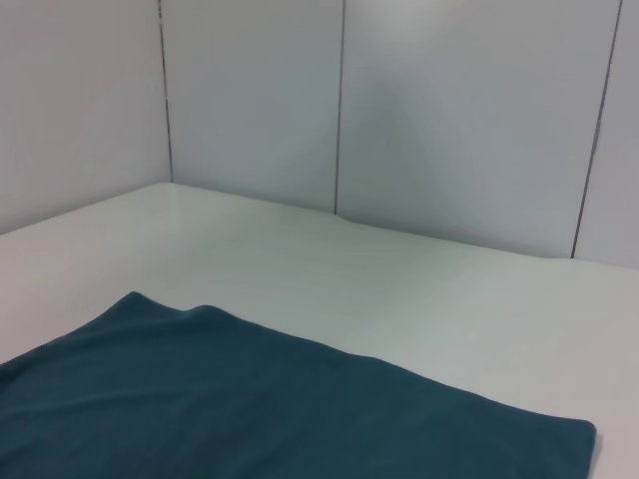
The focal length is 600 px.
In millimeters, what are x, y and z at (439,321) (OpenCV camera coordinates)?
(133, 93, 705)

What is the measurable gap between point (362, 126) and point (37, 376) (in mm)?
605

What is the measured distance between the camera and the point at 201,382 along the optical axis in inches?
22.73

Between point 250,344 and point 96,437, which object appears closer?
point 96,437

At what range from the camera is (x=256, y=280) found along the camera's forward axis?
80.1cm

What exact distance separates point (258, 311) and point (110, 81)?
576 millimetres

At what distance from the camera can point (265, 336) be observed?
2.165ft

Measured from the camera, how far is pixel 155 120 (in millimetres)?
1171

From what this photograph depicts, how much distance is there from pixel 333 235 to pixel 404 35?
12.58 inches

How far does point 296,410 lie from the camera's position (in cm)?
54.2

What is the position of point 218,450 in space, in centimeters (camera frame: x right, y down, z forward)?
(-8.7, 16.9, 49.1)

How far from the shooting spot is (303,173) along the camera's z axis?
1064 mm

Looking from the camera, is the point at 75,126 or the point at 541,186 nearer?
the point at 541,186

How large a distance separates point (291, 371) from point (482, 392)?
185 millimetres

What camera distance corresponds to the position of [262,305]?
28.96 inches

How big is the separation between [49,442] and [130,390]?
0.277 feet

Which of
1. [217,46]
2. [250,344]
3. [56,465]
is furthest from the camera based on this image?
[217,46]

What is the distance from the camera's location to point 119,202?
1117 mm

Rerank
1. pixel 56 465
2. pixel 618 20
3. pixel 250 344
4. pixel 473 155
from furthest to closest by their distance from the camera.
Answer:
pixel 473 155, pixel 618 20, pixel 250 344, pixel 56 465

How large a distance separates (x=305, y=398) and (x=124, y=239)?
19.62 inches

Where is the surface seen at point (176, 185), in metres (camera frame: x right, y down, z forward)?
(-0.302, -0.114, 1.226)

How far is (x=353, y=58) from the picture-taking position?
0.95m

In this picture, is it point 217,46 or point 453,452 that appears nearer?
point 453,452
